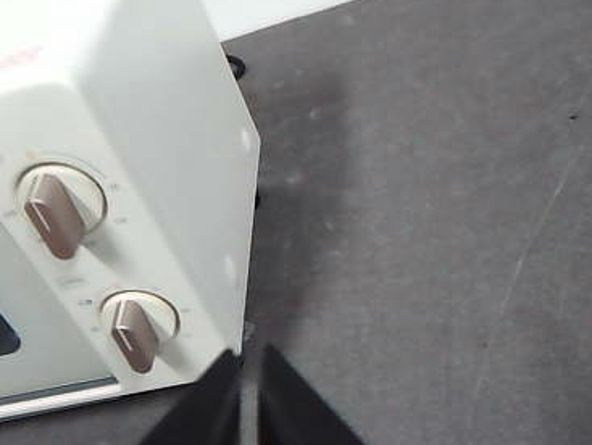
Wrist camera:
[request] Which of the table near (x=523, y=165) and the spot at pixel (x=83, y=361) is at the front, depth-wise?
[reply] The spot at pixel (x=83, y=361)
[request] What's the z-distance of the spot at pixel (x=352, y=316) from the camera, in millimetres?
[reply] 406 millimetres
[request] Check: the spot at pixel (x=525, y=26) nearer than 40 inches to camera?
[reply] Yes
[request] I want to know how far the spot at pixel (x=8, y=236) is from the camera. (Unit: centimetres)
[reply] 30.5 centimetres
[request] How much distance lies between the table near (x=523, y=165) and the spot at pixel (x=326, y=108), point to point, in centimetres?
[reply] 17.7 centimetres
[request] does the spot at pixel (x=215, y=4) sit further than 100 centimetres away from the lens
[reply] No
